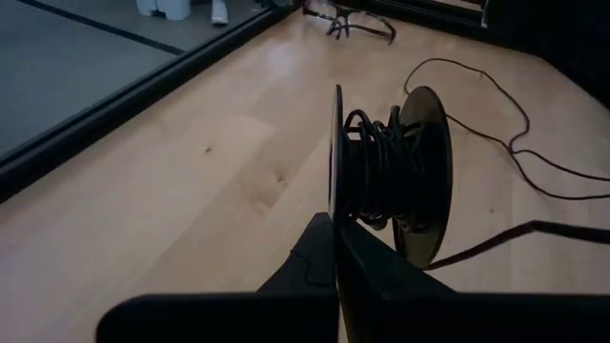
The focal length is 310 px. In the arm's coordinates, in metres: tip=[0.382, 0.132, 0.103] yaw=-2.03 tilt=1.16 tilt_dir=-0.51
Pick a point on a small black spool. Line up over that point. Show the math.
Small black spool: at (391, 171)
Going straight down, the gripper lands at: (335, 227)
Gap right in the picture ≈ 0.019 m
Gap up in the picture ≈ 0.015 m
Picture right, in the arm's axes = (cos(yaw), sin(yaw)) = (cos(-2.03), sin(-2.03)) = (-0.443, -0.896)
Picture up, in the arm's axes = (-sin(yaw), cos(yaw)) = (0.896, -0.443)
Move = gap right * picture right + gap up * picture up = 0.019 * (-0.443, -0.896) + 0.015 * (0.896, -0.443) = (0.005, -0.024) m
Target = tip + move = (0.382, 0.132) + (0.005, -0.024) = (0.387, 0.108) m
Distance to move = sqrt(0.005^2 + (-0.024)^2) = 0.025 m
Lined up to begin with (within 0.02 m)? 0.025 >= 0.02, so no
